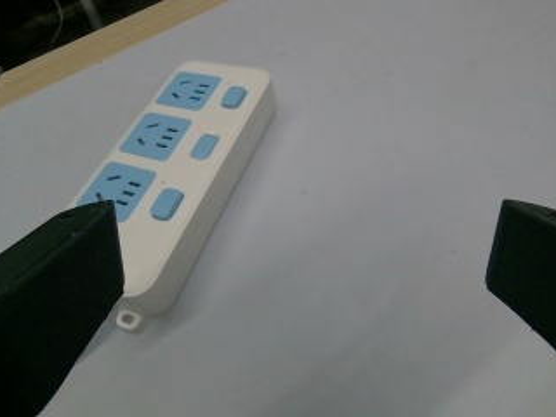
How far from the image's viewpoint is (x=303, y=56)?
29.6cm

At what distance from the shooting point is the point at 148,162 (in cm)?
21.1

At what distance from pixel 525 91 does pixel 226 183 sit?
20.4 centimetres

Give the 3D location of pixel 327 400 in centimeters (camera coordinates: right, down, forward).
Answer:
(2.1, 8.1, 15.9)

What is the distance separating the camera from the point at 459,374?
15.8cm

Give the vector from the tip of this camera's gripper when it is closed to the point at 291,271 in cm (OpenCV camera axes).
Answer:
(-0.2, 2.5, 8.1)

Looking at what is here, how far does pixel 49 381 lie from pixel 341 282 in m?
0.142

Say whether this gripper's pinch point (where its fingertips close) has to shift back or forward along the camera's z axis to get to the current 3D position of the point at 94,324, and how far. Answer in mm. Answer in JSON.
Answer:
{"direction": "back", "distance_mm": 35}

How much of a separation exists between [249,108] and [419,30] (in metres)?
0.167

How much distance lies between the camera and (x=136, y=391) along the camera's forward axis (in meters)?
0.170

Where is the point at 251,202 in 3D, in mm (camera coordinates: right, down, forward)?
(-16, -4, 222)

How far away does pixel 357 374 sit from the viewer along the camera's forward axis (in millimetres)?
163

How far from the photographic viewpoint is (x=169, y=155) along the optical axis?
0.695 feet

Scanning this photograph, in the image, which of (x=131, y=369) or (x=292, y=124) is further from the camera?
(x=292, y=124)

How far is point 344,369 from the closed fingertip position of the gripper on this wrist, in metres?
0.084

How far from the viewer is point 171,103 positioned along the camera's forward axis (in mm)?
237

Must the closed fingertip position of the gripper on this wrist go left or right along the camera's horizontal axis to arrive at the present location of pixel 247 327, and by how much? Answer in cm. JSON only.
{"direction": "left", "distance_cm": 2.4}

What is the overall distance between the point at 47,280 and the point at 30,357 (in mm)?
12

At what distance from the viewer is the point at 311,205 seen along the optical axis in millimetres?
216

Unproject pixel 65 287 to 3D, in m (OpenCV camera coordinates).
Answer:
(-0.040, 0.015, 0.070)

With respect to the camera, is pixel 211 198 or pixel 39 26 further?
pixel 39 26

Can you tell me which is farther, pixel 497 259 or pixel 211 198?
pixel 211 198

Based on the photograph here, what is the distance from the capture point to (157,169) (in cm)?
20.7

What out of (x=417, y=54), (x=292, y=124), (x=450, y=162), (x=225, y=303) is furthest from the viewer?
(x=417, y=54)

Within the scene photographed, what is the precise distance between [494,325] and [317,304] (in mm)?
79

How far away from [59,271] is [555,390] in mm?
184

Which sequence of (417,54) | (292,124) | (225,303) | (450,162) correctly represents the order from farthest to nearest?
(417,54)
(292,124)
(450,162)
(225,303)
